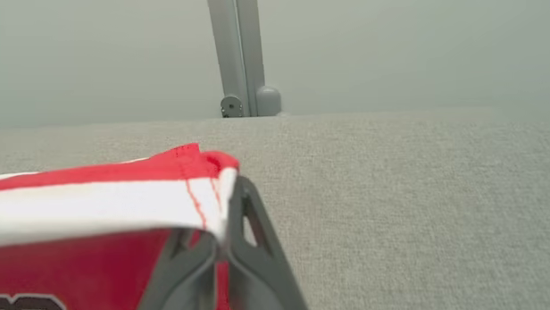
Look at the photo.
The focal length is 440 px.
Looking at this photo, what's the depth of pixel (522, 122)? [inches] 14.4 in
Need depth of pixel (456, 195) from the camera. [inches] 11.6 in
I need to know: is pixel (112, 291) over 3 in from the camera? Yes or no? yes
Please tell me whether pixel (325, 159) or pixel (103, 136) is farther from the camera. pixel (103, 136)
